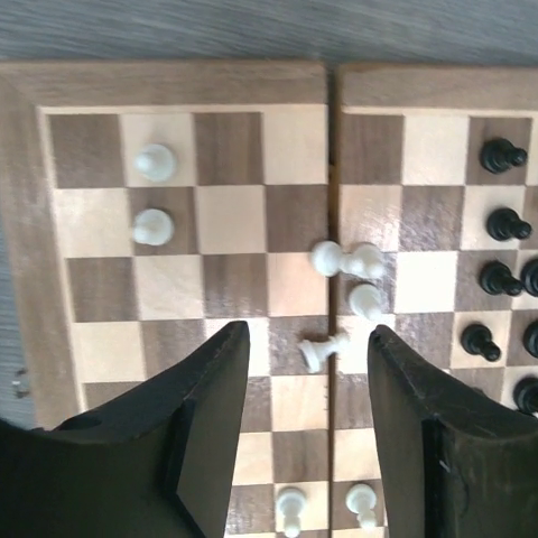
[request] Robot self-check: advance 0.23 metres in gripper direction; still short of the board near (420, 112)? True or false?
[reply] False.
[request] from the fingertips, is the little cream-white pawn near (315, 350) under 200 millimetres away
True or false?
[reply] True.
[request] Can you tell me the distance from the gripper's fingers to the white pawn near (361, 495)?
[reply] 14.5 centimetres.
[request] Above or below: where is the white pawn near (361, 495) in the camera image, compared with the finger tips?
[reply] Below.
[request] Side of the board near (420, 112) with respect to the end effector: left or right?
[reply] Right.
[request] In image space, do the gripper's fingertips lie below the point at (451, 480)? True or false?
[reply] False.
